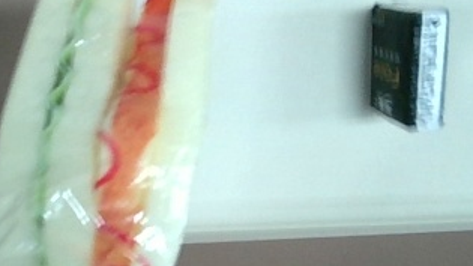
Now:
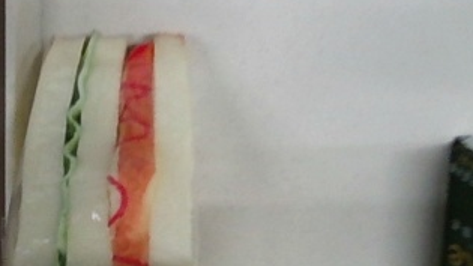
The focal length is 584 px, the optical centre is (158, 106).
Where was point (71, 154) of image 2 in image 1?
moved
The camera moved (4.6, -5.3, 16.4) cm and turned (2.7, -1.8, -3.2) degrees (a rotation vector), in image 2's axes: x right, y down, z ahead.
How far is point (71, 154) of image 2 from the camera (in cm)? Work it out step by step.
Same point in image 1: it moved, so can't triangulate
Depth by eye ≈ 15.4 cm
